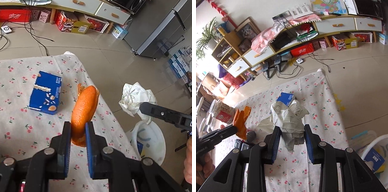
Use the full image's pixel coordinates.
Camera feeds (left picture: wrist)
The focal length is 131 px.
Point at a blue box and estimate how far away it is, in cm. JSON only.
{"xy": [46, 93], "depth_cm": 27.0}
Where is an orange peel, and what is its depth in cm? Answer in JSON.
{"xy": [84, 106], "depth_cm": 12.4}
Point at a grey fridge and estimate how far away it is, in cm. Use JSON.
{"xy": [175, 8], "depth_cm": 93.2}
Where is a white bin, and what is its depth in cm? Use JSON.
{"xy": [155, 140], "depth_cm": 44.6}
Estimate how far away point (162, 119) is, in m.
0.158
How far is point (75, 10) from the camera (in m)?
1.005
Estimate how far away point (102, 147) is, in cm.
8.4
